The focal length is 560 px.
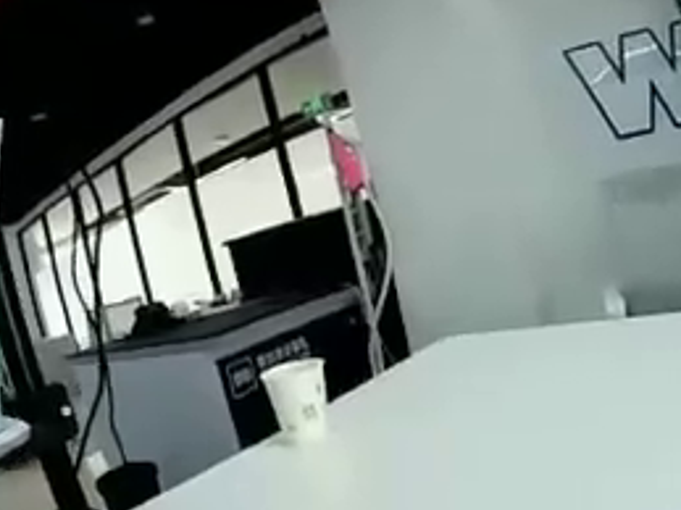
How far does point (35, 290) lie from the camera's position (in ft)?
16.594

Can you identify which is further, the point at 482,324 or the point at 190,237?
the point at 190,237

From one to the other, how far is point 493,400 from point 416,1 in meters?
2.293

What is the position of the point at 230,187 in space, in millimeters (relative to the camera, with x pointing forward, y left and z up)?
(4243, 847, 531)

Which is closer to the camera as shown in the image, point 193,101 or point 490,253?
point 490,253

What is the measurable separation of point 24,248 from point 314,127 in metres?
3.413

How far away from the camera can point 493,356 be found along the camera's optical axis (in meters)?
0.789

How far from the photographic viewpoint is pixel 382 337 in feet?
9.021

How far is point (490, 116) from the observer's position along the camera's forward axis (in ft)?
7.689

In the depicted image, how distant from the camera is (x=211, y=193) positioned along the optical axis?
4.364 metres

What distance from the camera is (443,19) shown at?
7.771 ft

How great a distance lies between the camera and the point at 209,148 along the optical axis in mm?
4327

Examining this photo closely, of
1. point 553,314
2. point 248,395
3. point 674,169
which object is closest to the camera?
point 674,169

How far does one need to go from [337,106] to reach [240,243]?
1.189 meters

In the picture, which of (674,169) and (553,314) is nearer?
(674,169)

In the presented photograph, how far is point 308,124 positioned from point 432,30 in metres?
1.495

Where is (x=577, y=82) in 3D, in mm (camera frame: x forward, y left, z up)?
(2289, -1081, 805)

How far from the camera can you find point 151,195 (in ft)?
15.718

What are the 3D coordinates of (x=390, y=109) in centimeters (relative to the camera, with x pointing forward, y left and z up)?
(262.7, -24.9, 71.0)

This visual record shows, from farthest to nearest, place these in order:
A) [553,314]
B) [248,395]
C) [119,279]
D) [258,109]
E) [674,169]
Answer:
[119,279] > [258,109] > [553,314] > [248,395] > [674,169]

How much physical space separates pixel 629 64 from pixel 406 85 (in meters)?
1.056

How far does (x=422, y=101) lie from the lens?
251.4 centimetres

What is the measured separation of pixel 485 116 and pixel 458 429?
2.061m
